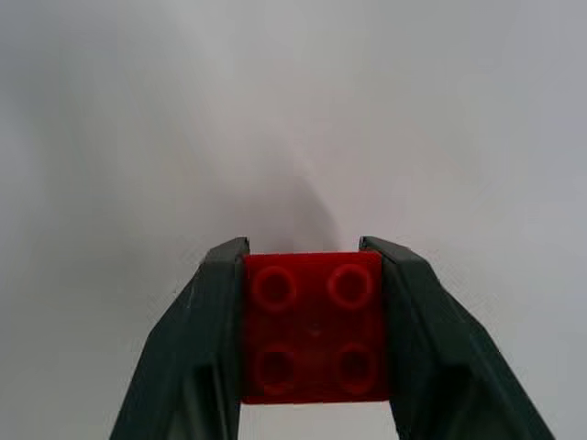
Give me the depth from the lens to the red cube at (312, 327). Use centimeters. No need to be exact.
7 cm

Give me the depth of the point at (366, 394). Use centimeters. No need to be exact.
7 cm

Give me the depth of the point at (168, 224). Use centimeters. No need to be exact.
12 cm

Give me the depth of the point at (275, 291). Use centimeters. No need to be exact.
8 cm

